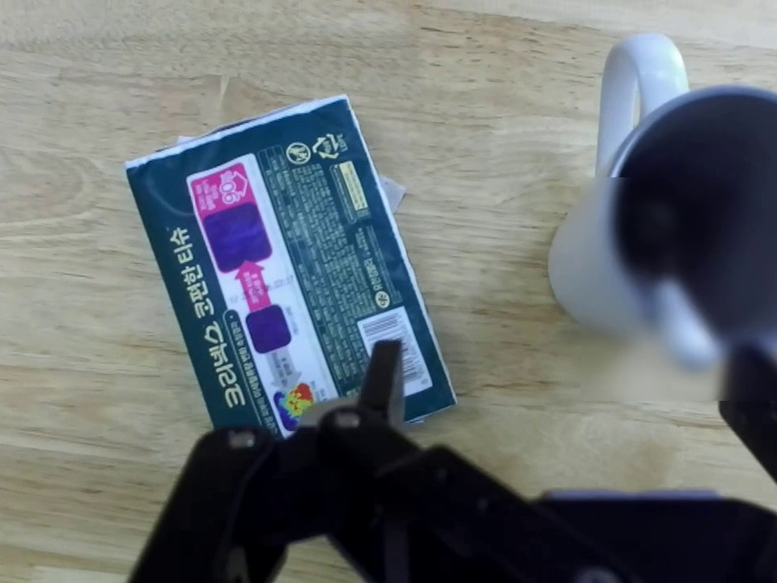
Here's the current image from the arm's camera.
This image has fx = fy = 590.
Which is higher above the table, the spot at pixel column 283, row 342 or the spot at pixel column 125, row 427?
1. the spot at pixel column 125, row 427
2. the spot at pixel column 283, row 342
2
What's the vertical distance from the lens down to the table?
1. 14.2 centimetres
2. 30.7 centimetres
2
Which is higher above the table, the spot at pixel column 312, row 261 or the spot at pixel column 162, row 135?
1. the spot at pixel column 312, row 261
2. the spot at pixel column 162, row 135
1
